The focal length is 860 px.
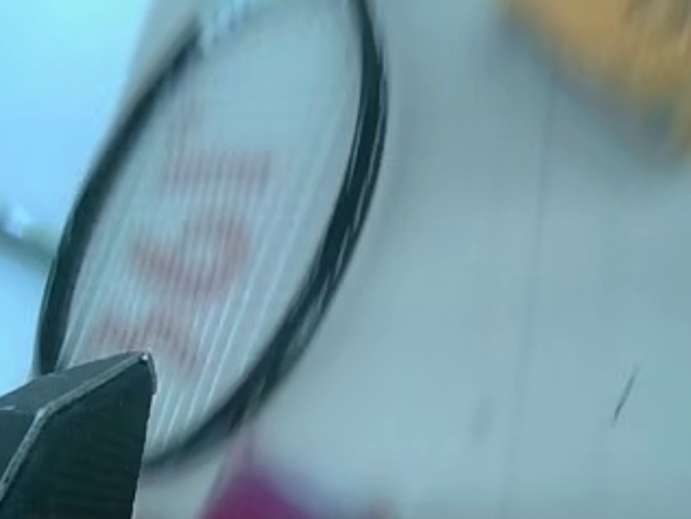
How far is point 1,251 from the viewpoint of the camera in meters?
0.813

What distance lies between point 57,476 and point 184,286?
1.437 feet

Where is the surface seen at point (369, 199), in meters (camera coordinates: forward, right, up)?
(0.451, 0.013, 0.031)

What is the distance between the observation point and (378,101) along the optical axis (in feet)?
1.541

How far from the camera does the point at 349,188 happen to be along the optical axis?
0.449m

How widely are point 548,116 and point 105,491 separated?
0.352 metres

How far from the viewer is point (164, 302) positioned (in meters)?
0.512

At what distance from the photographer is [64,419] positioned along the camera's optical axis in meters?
0.077

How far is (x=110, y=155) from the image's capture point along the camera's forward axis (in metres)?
0.615

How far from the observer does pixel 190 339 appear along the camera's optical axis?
0.482 meters

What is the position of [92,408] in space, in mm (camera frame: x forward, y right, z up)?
(84, -25, -15)

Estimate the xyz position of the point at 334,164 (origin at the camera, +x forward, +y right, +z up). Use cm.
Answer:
(47.2, -0.5, 5.1)

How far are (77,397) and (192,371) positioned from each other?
1.296 feet

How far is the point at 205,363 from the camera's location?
46.6cm

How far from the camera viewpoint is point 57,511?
0.075 metres
